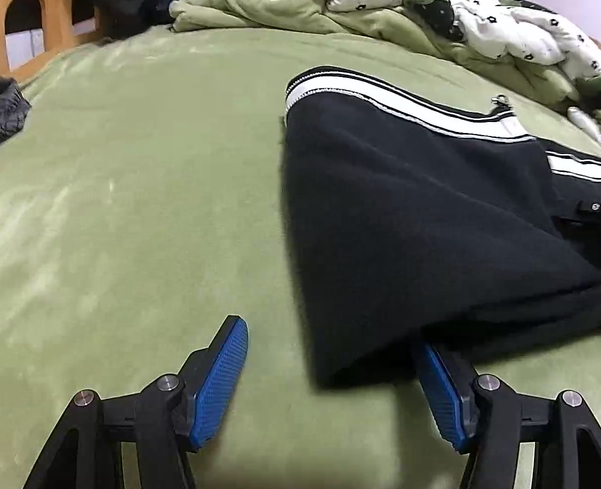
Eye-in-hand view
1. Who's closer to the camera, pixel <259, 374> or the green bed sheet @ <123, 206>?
pixel <259, 374>
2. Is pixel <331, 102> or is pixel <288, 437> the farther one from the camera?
pixel <331, 102>
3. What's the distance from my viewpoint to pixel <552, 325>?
11.1 centimetres
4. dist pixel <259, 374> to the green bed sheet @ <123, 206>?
12.9 centimetres
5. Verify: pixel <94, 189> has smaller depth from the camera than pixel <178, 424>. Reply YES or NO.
NO
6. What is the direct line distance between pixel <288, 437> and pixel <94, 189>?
19.1 centimetres
